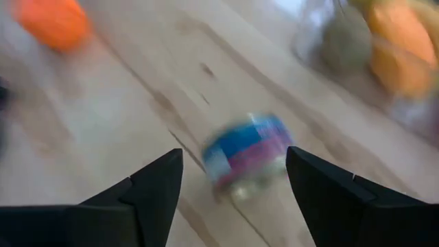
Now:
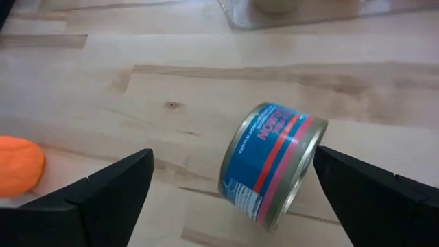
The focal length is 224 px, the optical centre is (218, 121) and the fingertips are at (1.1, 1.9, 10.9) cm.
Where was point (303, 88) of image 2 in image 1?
[307, 130]
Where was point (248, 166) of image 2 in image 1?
[235, 143]
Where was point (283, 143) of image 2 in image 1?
[268, 146]
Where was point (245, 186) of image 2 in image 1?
[223, 153]
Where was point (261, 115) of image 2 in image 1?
[269, 121]
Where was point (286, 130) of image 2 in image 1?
[276, 140]
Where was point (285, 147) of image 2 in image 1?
[267, 149]
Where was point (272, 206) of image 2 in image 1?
[230, 180]
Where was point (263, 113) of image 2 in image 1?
[270, 120]
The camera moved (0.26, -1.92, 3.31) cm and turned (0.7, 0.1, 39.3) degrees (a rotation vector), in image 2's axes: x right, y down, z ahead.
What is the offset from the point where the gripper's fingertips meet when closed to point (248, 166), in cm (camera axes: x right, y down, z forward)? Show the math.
Match in image 1: (235, 143)
Lens distortion: small
Without the rotation = (235, 143) rotated by (-0.7, -0.1, -39.3) degrees = (246, 130)
Shift in y = 130 - 166 = -36 px
Pixels from centre = 130 - 121 = 9 px
Depth = (focal length * move down - pixels from centre * move ahead) / shift = (224 * (-1.92) - 9 * 3.31) / (-36) = (-430.08 - 29.79) / (-36) = -459.87 / (-36) = 12.8 cm
Right of the camera = (x - centre x) * depth / focal length = (248 - 218) * 12.8 / 224 = 1.7 cm
Down from the camera = (y - centre y) * depth / focal length = (166 - 121) * 12.8 / 224 = 2.6 cm
From the fingertips = (right, down, depth) - fingertips = (1.7, 2.6, 12.8) - (1.1, 1.9, 10.9) = (0.6, 0.7, 1.9) cm
Between the fingers? no
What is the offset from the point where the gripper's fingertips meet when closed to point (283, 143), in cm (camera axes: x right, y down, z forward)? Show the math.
Match in image 1: (268, 146)
Lens distortion: small
Without the rotation = (268, 146) rotated by (-0.7, -0.1, -39.3) degrees = (273, 111)
Shift in y = 111 - 143 = -32 px
Pixels from centre = 111 - 121 = -10 px
Depth = (focal length * move down - pixels from centre * move ahead) / shift = (224 * (-1.92) - (-10) * 3.31) / (-32) = (-430.08 - (-33.1)) / (-32) = -396.98 / (-32) = 12.4 cm
Right of the camera = (x - centre x) * depth / focal length = (283 - 218) * 12.4 / 224 = 3.6 cm
Down from the camera = (y - centre y) * depth / focal length = (143 - 121) * 12.4 / 224 = 1.2 cm
From the fingertips = (right, down, depth) - fingertips = (3.6, 1.2, 12.4) - (1.1, 1.9, 10.9) = (2.5, -0.7, 1.5) cm
Between the fingers? no
